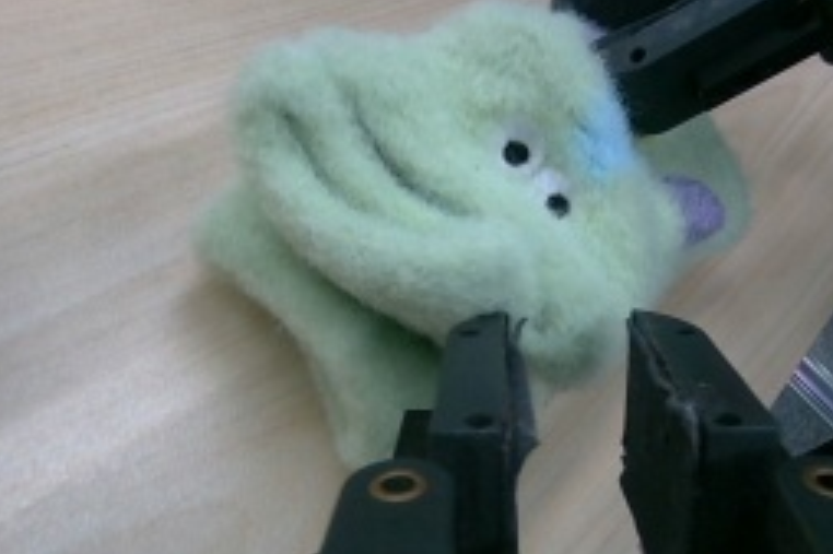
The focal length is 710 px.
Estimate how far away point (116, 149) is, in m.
0.143
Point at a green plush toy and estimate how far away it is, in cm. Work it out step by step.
Pixel: (450, 195)
Edge pixels: (346, 29), (586, 377)
Size in the image = √((586 − 346)² + (377 − 29)²) = 423 px
Actual size ≈ 7.0 cm
Depth = focal length × actual size / size in the image = 710 × 7.0 / 423 = 11.7 cm
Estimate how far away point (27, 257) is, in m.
0.124
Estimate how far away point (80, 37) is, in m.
0.153
